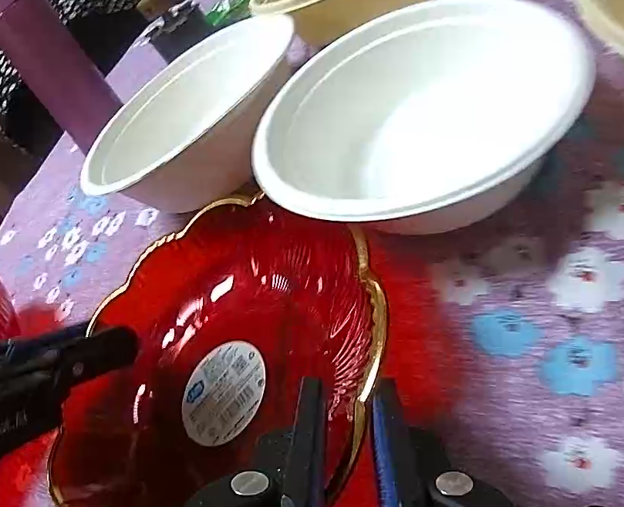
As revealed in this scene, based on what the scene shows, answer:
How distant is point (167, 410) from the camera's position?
0.590 ft

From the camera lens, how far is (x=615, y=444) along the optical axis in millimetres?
115

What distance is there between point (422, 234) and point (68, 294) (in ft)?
0.90

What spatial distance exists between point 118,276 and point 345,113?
0.629ft

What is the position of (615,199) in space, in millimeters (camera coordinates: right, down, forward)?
(121, -23, 161)

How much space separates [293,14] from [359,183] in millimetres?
143

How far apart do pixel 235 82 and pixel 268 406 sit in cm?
24.7

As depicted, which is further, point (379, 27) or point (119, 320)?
point (379, 27)

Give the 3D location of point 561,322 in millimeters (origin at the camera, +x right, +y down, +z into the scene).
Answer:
(88, 24, 149)

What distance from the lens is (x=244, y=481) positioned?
78 mm

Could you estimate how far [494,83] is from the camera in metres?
0.21

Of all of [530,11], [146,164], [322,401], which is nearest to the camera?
[322,401]

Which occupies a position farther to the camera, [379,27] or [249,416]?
[379,27]

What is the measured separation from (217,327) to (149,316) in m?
0.03

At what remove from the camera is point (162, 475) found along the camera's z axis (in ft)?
0.53

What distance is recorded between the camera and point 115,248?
333 millimetres

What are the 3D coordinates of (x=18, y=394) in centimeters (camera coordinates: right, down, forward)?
(-8.5, 3.9, 11.2)

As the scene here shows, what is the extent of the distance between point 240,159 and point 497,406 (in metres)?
0.17

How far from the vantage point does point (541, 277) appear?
0.16 m

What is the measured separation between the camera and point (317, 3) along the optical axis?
26.2cm

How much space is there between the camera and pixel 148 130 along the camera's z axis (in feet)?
1.00

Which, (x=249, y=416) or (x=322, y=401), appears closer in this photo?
(x=322, y=401)

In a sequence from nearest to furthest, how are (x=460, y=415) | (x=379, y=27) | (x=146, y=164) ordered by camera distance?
(x=460, y=415) < (x=379, y=27) < (x=146, y=164)
